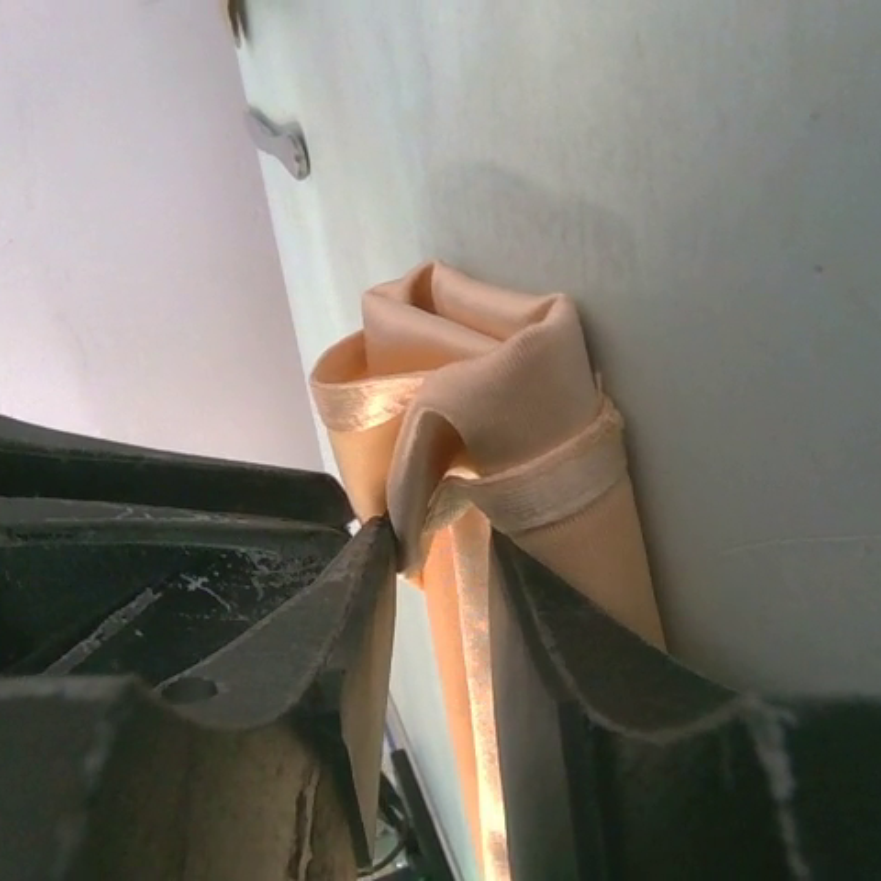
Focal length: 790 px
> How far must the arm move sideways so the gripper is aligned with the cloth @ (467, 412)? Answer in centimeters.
0.4 centimeters to the right.
